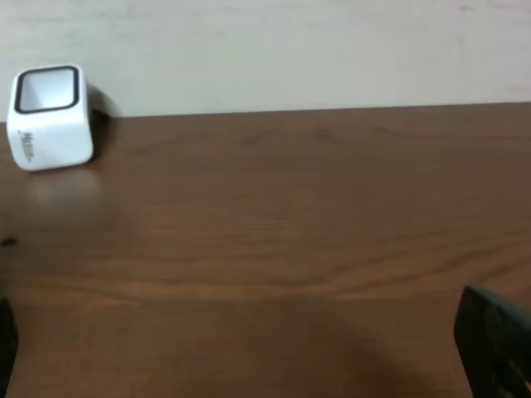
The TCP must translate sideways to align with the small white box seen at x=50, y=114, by 19 centimetres to the left.
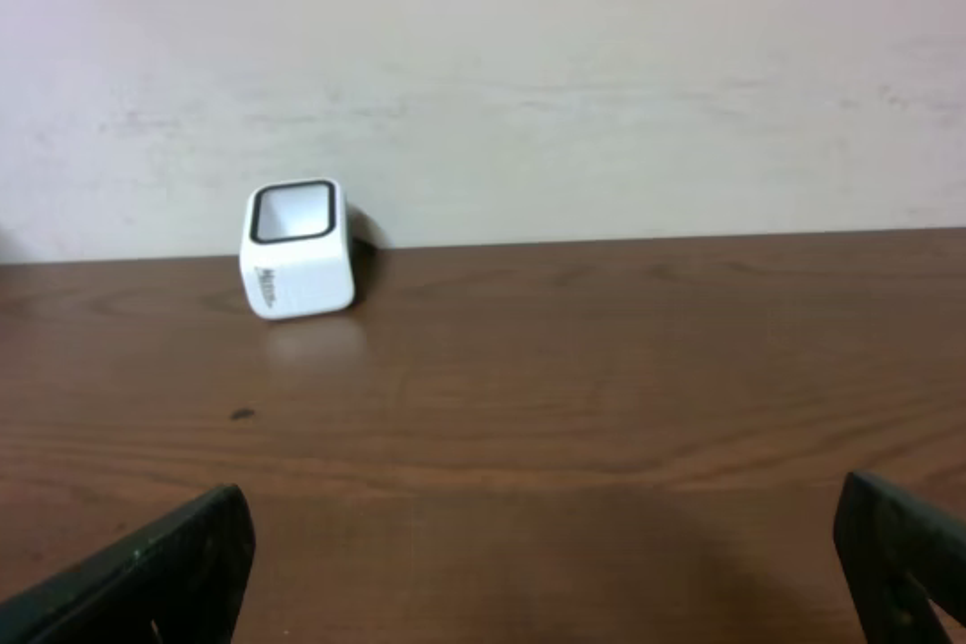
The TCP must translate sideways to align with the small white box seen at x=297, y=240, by 20 centimetres to the left.
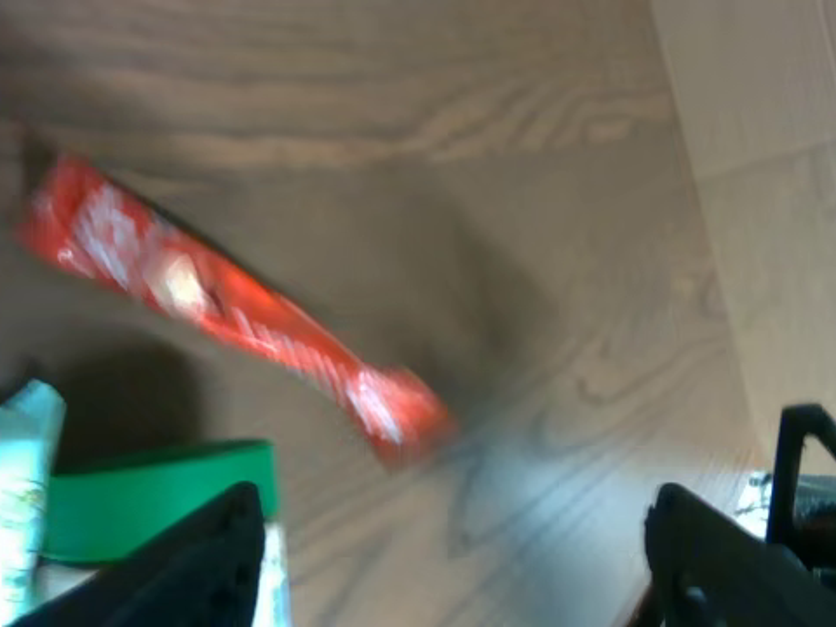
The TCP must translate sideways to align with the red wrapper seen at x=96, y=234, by 13 centimetres to the left.
